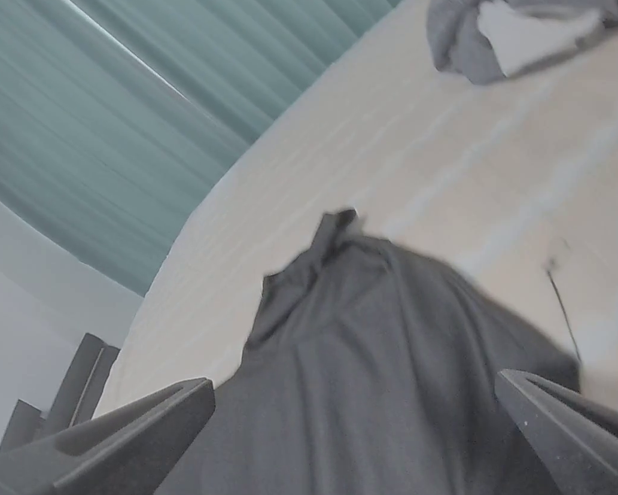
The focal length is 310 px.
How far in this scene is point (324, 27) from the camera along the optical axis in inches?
47.25

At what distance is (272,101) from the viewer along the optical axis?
1.44 meters

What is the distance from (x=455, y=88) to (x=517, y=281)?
234mm

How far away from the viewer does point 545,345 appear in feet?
0.34

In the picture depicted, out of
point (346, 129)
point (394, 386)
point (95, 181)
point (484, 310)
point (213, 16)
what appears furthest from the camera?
point (95, 181)

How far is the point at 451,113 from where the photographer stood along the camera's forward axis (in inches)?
10.10

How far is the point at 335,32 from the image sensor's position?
121.2 centimetres

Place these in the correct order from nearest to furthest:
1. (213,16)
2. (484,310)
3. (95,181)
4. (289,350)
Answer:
(484,310)
(289,350)
(213,16)
(95,181)

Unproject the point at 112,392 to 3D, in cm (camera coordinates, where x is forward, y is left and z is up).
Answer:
(71.9, 52.5, -38.5)

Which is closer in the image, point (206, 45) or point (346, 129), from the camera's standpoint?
point (346, 129)

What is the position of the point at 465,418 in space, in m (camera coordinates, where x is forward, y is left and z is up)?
(0.115, -0.065, -0.075)

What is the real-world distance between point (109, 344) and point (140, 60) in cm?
189.7

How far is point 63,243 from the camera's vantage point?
6.756 feet

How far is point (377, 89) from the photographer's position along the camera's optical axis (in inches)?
17.98

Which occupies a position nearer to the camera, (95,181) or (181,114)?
(181,114)

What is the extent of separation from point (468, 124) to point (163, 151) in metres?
1.77

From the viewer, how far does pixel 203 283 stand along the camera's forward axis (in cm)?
57.6

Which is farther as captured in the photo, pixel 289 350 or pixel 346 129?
pixel 346 129

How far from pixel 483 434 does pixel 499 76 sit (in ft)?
0.89

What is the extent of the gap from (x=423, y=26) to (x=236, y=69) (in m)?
1.11

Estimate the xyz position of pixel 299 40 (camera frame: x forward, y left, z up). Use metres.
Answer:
(1.245, 0.063, 0.940)

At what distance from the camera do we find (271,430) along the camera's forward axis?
0.696ft

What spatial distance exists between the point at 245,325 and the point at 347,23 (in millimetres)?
1392
